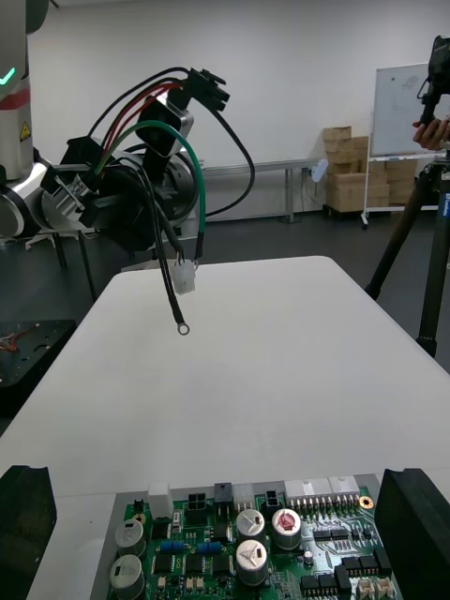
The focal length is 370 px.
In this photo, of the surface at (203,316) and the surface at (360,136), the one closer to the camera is the surface at (203,316).
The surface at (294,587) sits twenty centimetres from the camera.
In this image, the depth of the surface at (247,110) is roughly four hundred sixty-two centimetres.
